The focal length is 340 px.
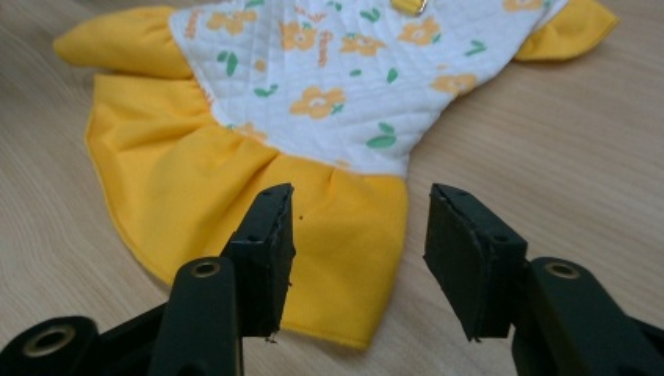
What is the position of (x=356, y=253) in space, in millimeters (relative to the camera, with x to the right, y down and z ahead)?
(9, 24, 126)

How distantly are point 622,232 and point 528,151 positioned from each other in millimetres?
52

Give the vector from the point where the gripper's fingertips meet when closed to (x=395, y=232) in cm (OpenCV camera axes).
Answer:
(1.6, 1.1, 1.8)

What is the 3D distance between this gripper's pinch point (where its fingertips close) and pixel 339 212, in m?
0.021

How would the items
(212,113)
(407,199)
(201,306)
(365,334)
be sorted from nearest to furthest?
(201,306), (365,334), (407,199), (212,113)

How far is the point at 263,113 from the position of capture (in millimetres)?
181

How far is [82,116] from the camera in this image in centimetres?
20.9

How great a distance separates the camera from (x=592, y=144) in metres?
0.170

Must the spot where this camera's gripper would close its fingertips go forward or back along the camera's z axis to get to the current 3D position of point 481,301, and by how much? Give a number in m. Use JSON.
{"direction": "back", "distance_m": 0.042}

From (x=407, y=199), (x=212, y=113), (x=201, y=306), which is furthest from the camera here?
(x=212, y=113)

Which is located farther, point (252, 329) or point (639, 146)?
point (639, 146)

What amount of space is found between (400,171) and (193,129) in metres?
0.115

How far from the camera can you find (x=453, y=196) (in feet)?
0.291

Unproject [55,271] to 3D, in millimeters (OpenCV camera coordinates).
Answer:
(-122, 37, 150)

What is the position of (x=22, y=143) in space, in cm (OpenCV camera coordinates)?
(-18.2, -2.6, 19.9)

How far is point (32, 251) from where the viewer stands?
6.16 inches

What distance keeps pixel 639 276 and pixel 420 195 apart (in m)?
0.089

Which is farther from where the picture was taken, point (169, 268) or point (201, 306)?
point (169, 268)

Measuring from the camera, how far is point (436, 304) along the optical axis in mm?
131

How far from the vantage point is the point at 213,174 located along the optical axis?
154 mm

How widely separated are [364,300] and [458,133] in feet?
0.344

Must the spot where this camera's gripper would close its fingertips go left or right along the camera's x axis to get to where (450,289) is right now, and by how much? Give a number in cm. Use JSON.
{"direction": "right", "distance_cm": 2.1}

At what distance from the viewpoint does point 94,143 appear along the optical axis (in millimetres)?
189

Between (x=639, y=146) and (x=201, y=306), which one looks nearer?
(x=201, y=306)

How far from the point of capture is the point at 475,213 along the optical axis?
0.258 feet

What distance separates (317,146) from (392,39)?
0.106 metres

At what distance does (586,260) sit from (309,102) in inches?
5.66
